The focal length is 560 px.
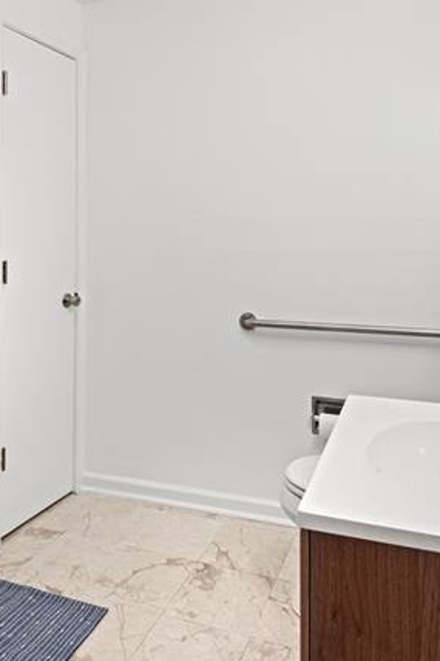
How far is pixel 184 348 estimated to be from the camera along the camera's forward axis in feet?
8.47

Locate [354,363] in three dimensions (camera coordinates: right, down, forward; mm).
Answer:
(557, 129, 2326)

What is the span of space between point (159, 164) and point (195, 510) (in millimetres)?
1588

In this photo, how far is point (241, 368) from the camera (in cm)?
250

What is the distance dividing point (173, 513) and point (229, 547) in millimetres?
378

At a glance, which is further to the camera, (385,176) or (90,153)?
(90,153)

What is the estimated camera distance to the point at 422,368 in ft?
7.29

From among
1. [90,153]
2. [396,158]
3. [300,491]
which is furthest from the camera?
[90,153]

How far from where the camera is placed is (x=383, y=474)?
123 centimetres

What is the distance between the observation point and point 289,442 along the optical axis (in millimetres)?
2467

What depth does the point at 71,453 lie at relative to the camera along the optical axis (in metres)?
2.80

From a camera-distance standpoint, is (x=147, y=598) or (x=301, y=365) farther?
(x=301, y=365)

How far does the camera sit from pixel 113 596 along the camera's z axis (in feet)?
6.73

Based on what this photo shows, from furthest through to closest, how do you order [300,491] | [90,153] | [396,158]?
[90,153], [396,158], [300,491]

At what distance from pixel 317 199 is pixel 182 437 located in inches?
48.8

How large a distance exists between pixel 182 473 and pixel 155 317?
73 cm

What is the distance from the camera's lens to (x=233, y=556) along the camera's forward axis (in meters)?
2.29

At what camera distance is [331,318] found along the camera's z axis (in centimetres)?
232

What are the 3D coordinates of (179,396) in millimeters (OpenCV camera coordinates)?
(-183, 291, 2622)

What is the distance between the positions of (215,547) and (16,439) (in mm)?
940

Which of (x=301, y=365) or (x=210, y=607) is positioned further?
(x=301, y=365)

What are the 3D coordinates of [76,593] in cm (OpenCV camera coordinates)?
(-50, 91, 207)

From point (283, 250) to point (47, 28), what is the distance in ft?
4.67
